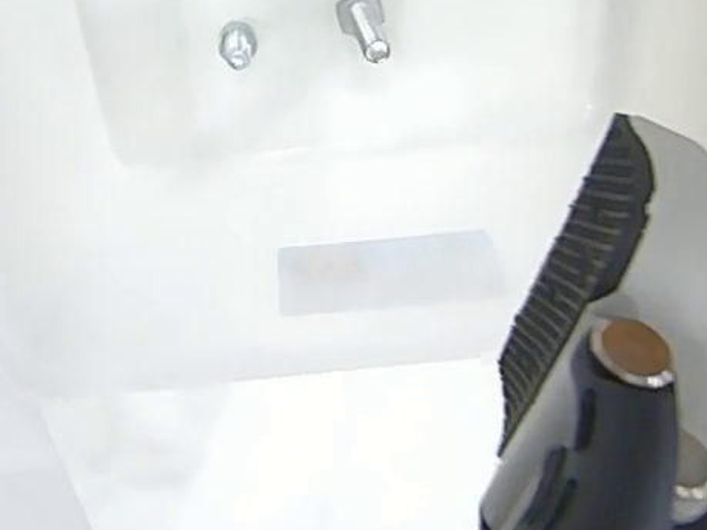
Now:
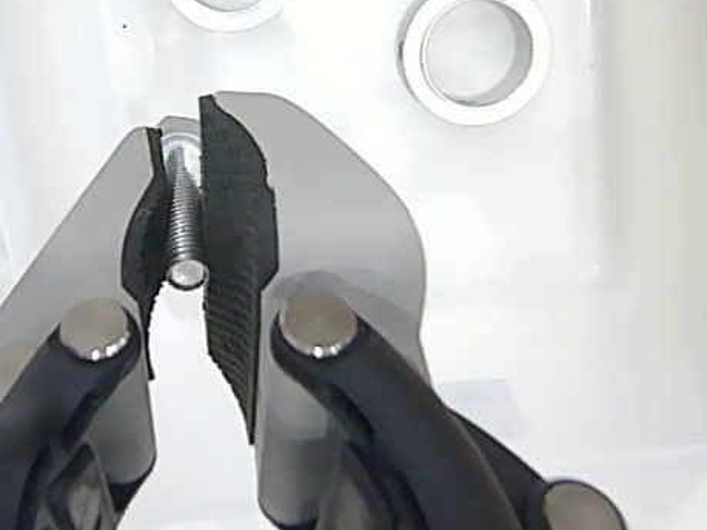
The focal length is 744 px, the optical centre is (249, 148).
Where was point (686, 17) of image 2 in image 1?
out of view
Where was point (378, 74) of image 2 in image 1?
out of view
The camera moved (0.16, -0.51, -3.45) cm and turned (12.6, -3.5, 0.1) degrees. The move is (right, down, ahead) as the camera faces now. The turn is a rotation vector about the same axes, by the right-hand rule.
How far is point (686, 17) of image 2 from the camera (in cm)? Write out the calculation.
Match in image 1: out of view, so can't triangulate
Depth: about 24.7 cm
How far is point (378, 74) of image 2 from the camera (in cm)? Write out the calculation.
Match in image 1: out of view, so can't triangulate
Depth: about 26.4 cm
